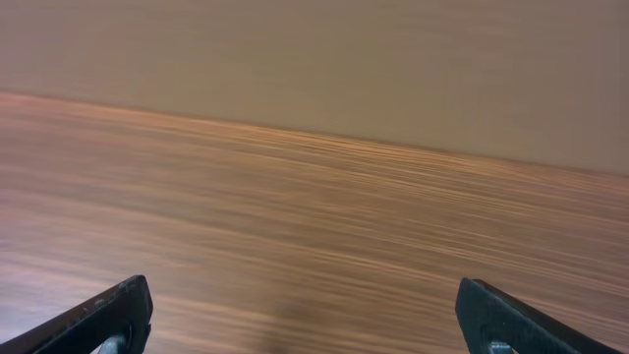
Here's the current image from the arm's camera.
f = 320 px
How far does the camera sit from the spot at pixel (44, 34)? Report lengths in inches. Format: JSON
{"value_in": 8.8}
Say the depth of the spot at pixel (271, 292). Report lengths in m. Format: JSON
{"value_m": 0.156}
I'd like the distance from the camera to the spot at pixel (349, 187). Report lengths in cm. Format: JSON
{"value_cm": 20.7}
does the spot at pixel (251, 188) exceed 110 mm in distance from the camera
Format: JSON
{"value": true}
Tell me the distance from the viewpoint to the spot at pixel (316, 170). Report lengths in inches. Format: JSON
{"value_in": 8.5}
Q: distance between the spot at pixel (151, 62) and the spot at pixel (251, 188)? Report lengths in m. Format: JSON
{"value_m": 0.117}
